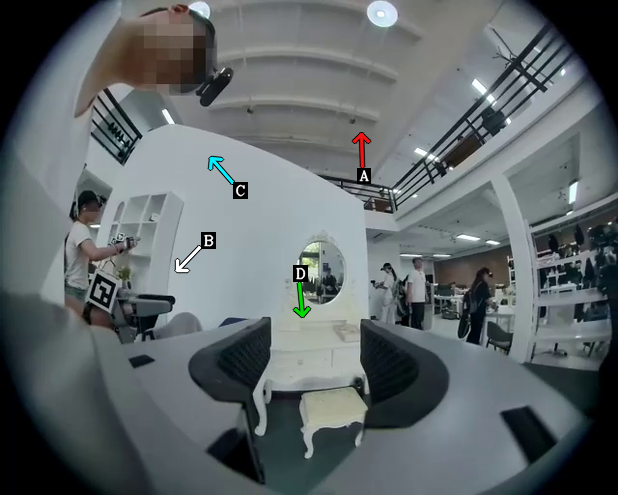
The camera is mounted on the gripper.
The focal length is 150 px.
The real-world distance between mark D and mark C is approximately 2.0 metres.
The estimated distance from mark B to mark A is 6.1 metres.
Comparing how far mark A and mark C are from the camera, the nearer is mark C.
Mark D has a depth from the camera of 1.2 metres.
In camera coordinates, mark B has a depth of 1.1 metres.
